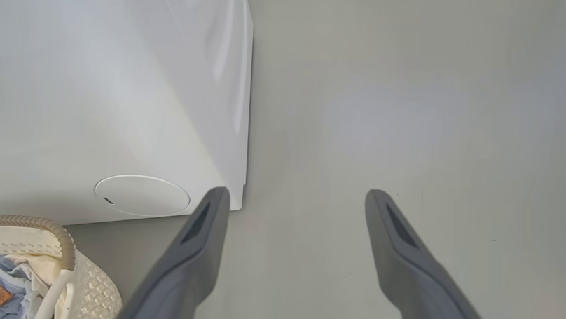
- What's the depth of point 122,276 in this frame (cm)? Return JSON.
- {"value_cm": 43.4}
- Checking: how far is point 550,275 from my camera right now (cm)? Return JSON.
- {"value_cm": 34.9}
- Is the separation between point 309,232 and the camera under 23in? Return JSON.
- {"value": true}
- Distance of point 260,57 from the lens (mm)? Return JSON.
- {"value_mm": 622}
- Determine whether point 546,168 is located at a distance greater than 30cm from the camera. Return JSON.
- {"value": true}
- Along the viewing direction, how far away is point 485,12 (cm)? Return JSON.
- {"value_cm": 59.2}
